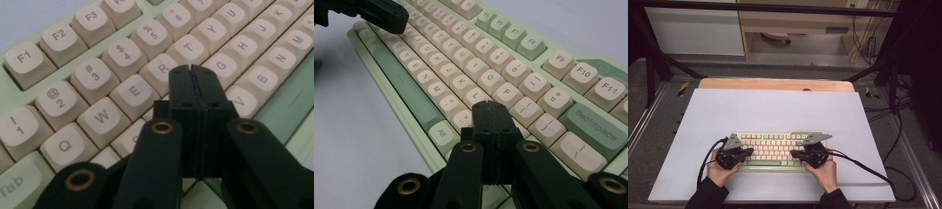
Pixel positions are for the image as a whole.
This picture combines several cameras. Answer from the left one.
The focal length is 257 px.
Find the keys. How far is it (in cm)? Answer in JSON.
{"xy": [119, 57], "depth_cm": 12.7}
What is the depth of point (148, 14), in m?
0.151
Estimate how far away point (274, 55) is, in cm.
14.0
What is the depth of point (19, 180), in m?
0.097
